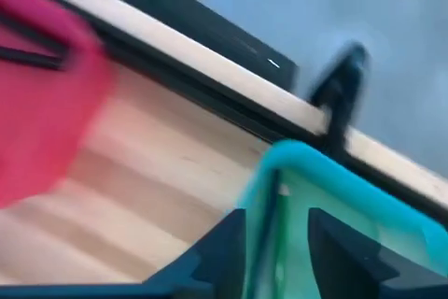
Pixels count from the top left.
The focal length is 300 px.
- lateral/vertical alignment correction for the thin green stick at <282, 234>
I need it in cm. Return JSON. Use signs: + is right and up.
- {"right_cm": 1.2, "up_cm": -7.2}
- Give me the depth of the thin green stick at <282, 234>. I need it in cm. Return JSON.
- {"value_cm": 23.0}
